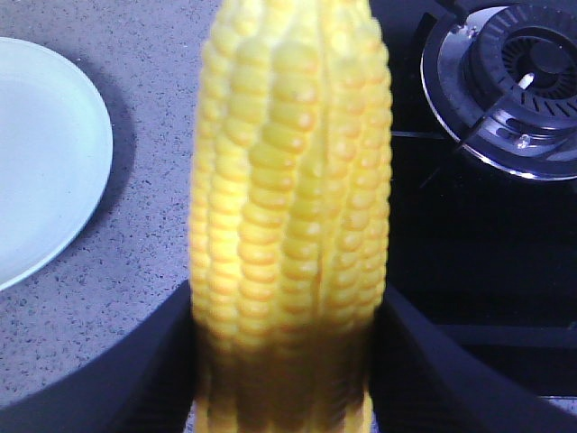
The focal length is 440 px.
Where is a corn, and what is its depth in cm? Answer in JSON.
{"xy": [291, 160], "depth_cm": 8.3}
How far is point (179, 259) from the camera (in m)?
0.304
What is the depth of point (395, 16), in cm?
38.9
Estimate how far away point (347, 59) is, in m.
0.083
